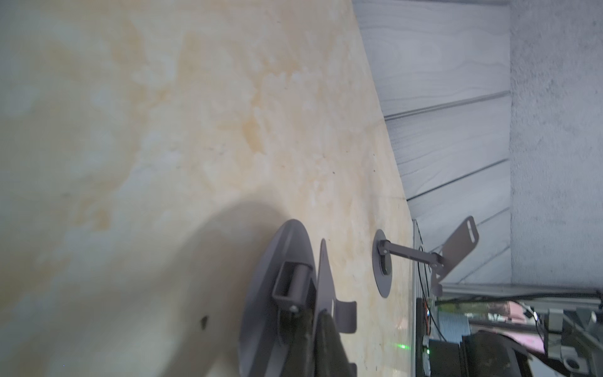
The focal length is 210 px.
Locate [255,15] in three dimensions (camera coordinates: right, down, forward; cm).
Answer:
(-3.3, -10.6, 12.9)

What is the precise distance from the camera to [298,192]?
0.474 ft

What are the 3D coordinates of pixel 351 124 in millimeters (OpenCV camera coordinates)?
(51, -84, 251)

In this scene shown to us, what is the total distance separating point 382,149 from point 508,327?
71.6cm

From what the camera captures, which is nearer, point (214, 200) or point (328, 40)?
point (214, 200)

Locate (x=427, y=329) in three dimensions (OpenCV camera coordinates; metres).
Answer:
(0.232, 0.235, 0.412)

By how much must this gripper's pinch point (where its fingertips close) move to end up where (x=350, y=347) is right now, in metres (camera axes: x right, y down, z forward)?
(0.035, 0.066, 0.083)

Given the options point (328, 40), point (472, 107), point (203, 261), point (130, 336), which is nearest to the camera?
point (130, 336)

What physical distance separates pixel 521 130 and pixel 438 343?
0.406m

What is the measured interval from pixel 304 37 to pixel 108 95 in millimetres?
162

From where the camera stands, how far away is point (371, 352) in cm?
21.6

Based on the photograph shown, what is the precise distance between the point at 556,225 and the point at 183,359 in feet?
2.415

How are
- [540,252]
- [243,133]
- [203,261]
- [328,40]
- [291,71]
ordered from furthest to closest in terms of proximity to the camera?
[540,252], [328,40], [291,71], [243,133], [203,261]

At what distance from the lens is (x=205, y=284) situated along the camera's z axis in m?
0.083

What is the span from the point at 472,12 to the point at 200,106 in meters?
0.457

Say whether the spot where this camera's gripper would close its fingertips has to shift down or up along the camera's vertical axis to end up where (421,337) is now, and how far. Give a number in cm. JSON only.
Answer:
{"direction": "down", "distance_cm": 18.6}

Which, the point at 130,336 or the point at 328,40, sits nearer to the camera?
the point at 130,336

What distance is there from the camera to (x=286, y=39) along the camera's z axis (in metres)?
0.156

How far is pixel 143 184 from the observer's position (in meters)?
0.070

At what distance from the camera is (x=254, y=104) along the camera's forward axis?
11.9 cm

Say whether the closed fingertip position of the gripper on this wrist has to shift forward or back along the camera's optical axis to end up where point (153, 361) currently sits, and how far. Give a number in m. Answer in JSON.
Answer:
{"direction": "back", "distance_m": 0.029}

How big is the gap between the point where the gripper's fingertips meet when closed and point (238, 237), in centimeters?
4.8

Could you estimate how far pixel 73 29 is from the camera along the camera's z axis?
6.1cm

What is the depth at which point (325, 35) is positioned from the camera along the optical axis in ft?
0.714

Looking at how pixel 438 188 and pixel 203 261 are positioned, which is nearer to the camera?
pixel 203 261

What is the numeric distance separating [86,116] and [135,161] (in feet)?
0.051

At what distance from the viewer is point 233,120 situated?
105 mm
